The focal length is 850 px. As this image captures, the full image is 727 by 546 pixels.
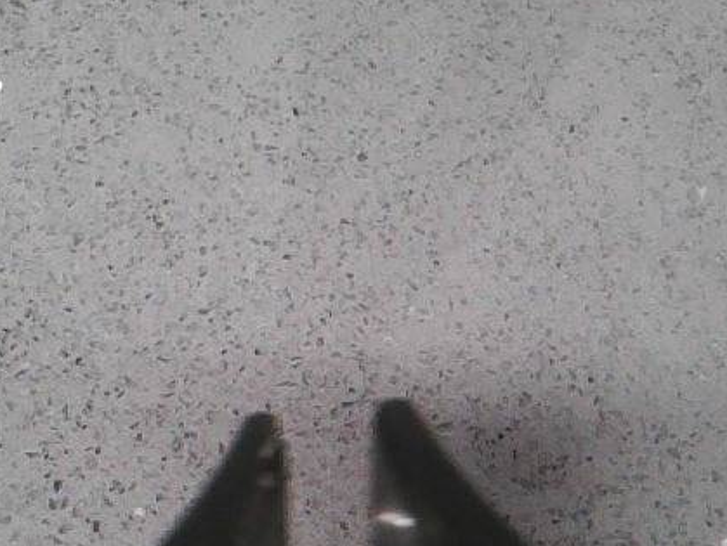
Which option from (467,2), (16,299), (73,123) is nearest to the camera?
(16,299)

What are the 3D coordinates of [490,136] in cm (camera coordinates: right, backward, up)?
(4.2, -28.4, 4.5)

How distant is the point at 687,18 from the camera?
31.7 cm

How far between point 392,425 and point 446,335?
5.82 inches

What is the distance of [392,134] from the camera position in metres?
0.279

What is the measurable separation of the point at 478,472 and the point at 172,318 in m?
0.096

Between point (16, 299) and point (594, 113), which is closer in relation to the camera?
point (16, 299)

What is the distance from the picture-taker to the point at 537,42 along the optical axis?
0.302m

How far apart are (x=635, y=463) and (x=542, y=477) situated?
0.028 m

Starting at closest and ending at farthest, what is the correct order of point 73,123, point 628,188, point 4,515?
point 4,515
point 73,123
point 628,188

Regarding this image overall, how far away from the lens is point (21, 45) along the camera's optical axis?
0.886 feet

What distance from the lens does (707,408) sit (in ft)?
0.848

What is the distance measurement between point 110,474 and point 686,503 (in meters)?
0.158

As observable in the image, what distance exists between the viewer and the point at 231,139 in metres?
0.269

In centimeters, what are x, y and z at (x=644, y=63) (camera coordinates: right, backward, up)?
(9.9, -30.5, 7.4)

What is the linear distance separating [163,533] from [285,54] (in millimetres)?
156

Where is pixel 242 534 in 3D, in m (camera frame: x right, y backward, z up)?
(-0.012, -0.082, -0.025)

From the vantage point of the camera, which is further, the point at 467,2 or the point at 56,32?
the point at 467,2

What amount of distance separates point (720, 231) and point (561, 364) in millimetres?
75

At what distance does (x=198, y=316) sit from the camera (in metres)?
0.245

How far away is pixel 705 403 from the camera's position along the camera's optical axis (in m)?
0.259

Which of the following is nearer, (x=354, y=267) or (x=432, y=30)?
(x=354, y=267)

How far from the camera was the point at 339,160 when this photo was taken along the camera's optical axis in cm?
27.2
